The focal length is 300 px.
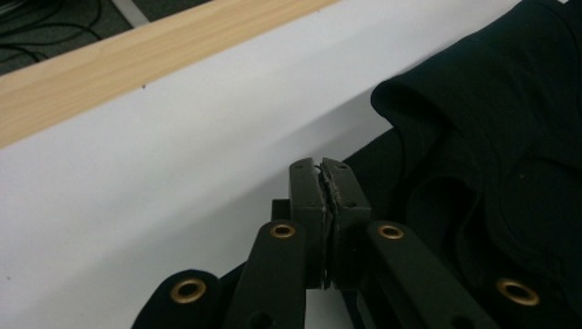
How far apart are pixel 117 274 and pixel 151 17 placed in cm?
136.7

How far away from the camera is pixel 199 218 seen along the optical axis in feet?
0.68

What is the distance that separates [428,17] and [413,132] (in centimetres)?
22.6

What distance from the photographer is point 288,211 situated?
0.309 feet

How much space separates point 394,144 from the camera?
0.19 m

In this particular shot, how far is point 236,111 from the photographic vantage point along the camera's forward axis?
0.820 feet

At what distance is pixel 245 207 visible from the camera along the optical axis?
0.698 feet

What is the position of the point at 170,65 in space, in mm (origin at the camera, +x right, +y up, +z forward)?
(-120, 99, 295)

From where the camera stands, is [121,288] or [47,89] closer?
[121,288]

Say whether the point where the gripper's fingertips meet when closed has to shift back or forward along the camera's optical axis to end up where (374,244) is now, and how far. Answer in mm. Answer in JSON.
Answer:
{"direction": "back", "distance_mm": 46}

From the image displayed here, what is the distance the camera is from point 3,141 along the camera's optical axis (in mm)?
239

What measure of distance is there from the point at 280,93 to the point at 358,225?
20.0cm

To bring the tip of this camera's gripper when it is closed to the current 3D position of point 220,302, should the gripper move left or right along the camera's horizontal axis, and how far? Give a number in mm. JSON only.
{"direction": "left", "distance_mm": 23}

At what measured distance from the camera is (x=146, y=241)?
19.5 centimetres

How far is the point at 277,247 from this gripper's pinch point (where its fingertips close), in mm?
50

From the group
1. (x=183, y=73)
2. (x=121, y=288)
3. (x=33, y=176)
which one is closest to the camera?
(x=121, y=288)

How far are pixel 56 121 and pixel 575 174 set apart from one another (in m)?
0.43

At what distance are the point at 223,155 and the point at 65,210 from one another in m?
0.11

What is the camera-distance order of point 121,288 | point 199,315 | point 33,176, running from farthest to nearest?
1. point 33,176
2. point 121,288
3. point 199,315

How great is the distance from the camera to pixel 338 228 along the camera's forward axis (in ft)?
0.27

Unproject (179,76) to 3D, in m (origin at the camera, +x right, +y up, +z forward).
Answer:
(-0.098, 0.078, 0.261)

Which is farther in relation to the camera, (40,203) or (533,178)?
(533,178)

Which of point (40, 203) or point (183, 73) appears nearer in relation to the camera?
point (40, 203)

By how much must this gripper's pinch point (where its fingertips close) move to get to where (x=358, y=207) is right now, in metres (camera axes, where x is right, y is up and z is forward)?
(0.009, -0.004, -0.032)

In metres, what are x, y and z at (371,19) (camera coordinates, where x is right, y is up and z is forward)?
(0.088, 0.159, 0.325)

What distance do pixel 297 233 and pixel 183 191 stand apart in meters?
0.16

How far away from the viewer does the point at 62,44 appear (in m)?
1.14
